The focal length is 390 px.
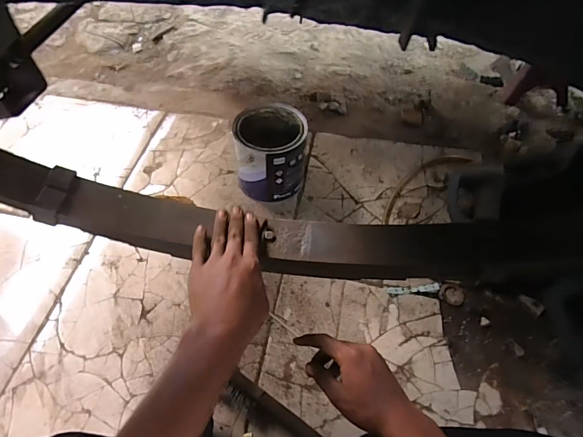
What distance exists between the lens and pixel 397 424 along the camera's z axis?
0.43 m

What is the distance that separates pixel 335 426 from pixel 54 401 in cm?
44.4

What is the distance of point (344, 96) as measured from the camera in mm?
1049

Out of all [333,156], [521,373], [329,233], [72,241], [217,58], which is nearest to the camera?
[329,233]

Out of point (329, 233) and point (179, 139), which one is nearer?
point (329, 233)

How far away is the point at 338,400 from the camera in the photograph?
0.46 m

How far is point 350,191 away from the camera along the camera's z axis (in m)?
0.87

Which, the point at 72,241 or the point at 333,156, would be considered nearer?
the point at 72,241

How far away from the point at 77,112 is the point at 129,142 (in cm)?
19.6

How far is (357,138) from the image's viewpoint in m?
0.96

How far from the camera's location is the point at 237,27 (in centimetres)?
123.2

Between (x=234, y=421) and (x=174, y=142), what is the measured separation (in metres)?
0.64

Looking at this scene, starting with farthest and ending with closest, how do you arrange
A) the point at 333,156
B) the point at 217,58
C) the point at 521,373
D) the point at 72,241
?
the point at 217,58 → the point at 333,156 → the point at 72,241 → the point at 521,373

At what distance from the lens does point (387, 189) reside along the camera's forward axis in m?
0.87

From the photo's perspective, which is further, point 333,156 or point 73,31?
point 73,31

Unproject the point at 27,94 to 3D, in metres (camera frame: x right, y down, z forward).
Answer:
(-0.245, -0.115, 0.350)

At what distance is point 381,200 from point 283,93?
0.42 metres

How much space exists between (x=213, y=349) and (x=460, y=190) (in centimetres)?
67.0

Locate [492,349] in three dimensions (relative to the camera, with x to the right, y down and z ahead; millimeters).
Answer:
(342, 223, 679)

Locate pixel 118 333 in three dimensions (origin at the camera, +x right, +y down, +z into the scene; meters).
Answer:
(-0.306, 0.203, 0.671)

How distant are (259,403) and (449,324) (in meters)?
0.36

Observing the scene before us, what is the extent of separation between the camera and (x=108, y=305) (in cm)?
69.8

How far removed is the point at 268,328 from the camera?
68.7 centimetres
